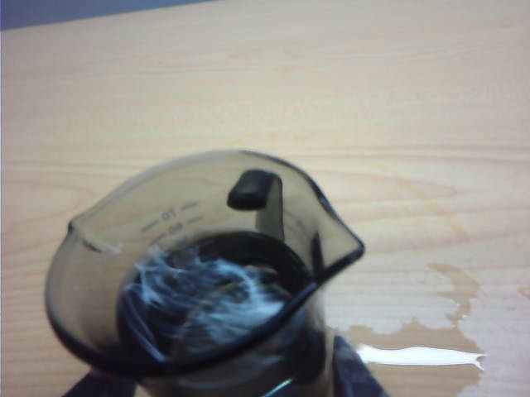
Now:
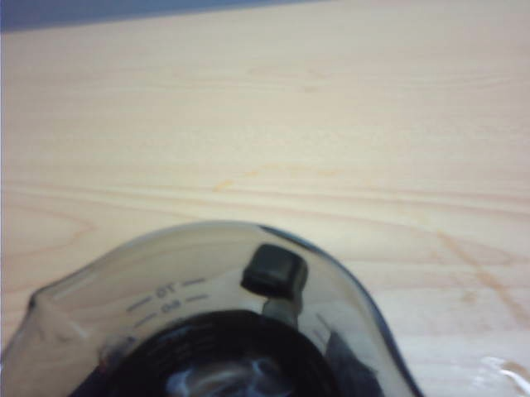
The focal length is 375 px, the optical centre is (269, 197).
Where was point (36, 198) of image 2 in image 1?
[40, 174]
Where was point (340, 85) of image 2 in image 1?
[315, 64]
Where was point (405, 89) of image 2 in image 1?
[372, 64]
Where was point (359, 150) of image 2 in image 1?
[331, 116]
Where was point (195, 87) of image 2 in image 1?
[180, 72]
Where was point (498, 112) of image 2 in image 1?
[453, 78]
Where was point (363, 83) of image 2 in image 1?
[335, 60]
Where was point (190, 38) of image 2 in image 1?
[174, 29]
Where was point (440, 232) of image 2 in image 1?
[397, 177]
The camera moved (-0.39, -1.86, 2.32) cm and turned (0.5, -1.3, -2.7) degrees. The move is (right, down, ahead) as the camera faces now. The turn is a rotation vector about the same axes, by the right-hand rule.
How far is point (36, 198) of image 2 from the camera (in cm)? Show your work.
Match in image 1: (40, 174)
Lens distortion: small
With the camera's turn undone = (40, 174) rotated by (-0.5, 1.3, 2.7) degrees = (53, 167)
Shift in y = 167 - 198 = -31 px
Pixels from centre = 167 - 197 = -30 px
Depth = (focal length * move down - pixels from centre * move ahead) / shift = (375 * (-1.86) - (-30) * 2.32) / (-31) = (-697.5 - (-69.6)) / (-31) = -627.9 / (-31) = 20.3 cm
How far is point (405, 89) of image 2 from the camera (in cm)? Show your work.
Match in image 1: (372, 64)
Lens distortion: small
With the camera's turn undone = (372, 64) rotated by (-0.5, 1.3, 2.7) degrees = (387, 72)
Shift in x = 387 - 405 = -18 px
Pixels from centre = 387 - 269 = 118 px
Depth = (focal length * move right - pixels from centre * move ahead) / shift = (375 * (-0.39) - 118 * 2.32) / (-18) = (-146.25 - 273.76) / (-18) = -420.01 / (-18) = 23.3 cm
